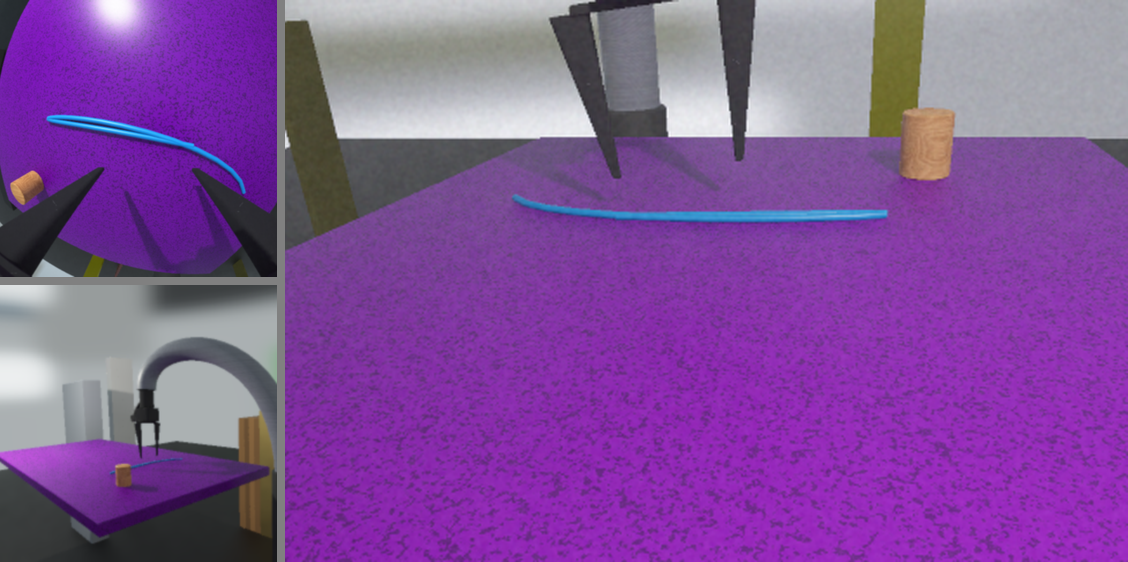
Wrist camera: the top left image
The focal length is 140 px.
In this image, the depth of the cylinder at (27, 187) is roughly 0.174 metres.
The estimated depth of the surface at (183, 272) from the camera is 0.225 metres.
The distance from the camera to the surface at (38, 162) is 0.204 metres.
